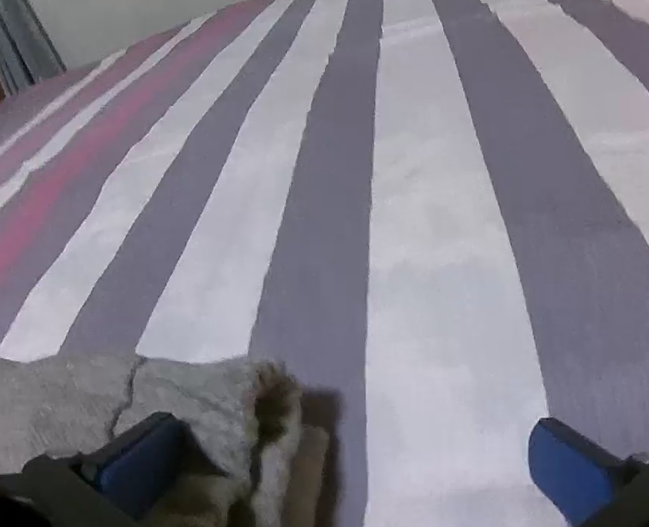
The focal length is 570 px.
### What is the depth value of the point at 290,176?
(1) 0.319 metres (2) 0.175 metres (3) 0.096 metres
1

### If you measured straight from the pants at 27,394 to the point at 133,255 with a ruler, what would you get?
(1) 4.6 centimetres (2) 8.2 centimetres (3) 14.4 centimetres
3

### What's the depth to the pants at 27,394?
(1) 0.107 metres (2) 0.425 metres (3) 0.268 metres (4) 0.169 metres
4

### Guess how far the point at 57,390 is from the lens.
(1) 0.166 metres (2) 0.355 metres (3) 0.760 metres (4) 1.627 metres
1

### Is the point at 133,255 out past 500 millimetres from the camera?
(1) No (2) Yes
1

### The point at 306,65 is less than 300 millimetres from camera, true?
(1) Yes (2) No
2

